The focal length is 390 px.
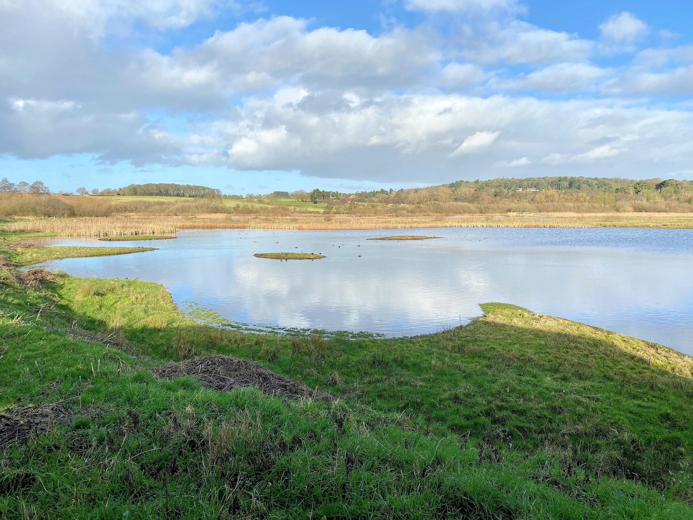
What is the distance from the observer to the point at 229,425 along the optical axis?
472 centimetres

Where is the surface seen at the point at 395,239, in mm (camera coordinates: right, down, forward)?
(6766, -2819, 54094)

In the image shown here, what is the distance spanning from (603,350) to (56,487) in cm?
1304

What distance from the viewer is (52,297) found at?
52.3ft

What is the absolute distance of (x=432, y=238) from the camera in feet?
179

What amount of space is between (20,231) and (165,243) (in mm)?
20533

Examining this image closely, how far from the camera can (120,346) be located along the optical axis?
10578mm

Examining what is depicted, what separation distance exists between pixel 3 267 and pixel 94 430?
19549 millimetres

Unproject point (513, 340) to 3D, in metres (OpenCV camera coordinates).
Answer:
(5.43, 2.60, 12.79)

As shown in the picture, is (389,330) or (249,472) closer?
(249,472)

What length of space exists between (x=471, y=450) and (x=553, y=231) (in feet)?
220

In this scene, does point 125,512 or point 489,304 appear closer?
point 125,512

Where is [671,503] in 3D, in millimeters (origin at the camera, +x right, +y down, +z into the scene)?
(3491, 2616, 4230)

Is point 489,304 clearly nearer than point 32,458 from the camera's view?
No

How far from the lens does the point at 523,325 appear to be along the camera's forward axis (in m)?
14.7

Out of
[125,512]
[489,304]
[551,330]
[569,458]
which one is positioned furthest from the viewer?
[489,304]

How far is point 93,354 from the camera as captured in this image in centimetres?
780

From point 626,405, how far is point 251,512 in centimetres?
783

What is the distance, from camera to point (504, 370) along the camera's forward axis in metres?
10.0

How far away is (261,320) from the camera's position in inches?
653

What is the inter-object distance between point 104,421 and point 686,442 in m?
8.93

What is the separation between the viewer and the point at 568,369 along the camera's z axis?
1010 centimetres

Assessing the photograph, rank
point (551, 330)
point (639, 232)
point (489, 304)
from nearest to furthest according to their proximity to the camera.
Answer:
point (551, 330) → point (489, 304) → point (639, 232)
